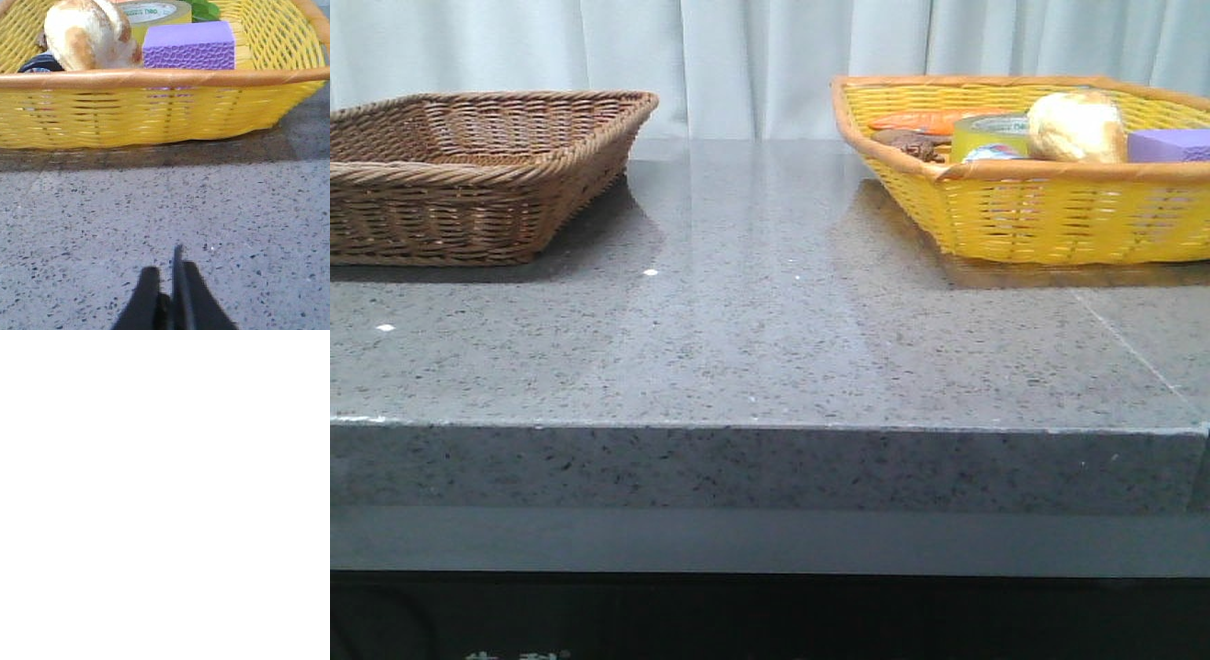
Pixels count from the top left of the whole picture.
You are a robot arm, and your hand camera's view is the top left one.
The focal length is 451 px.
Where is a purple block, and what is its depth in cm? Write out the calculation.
Pixel: (189, 46)
Edges: (143, 45), (235, 45)
Size in pixels = 235 - 143 = 92 px
True size ~ 5.9 cm
Depth = focal length * true size / size in pixels = 451 * 5.9 / 92 = 28.9 cm
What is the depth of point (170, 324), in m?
0.099
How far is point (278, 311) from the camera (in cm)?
19.2
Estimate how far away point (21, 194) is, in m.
0.280
